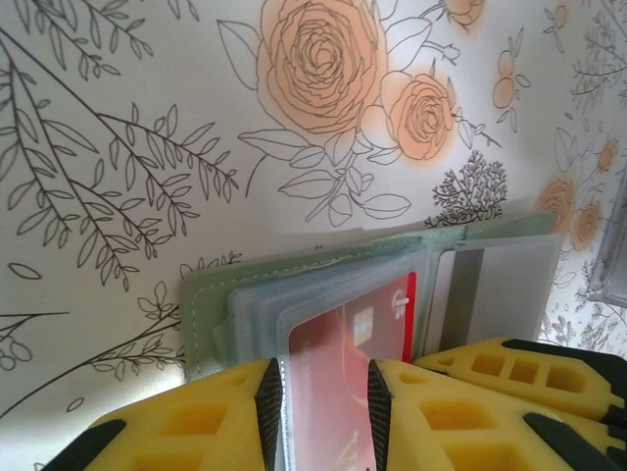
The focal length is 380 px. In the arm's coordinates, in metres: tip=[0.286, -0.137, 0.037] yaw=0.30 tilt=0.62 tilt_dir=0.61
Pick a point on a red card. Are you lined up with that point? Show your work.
Red card: pixel (334, 345)
Where the gripper would land, going straight down: (306, 360)
Error right in the image ~ 0.009 m
Error up in the image ~ 0.000 m
Image right, in the arm's axes = (cos(yaw), sin(yaw)) = (cos(0.30), sin(0.30)) = (0.955, 0.296)
Image up, in the arm's axes = (-sin(yaw), cos(yaw)) = (-0.296, 0.955)
Move = error right * image right + error up * image up = 0.009 * (0.955, 0.296) + 0.000 * (-0.296, 0.955) = (0.009, 0.003) m
New position = tip + move = (0.286, -0.137) + (0.009, 0.003) = (0.295, -0.134) m
Distance to move = sqrt(0.009**2 + 0.003**2) = 0.009 m
Lined up (within 0.02 m)? 0.009 < 0.02, so yes
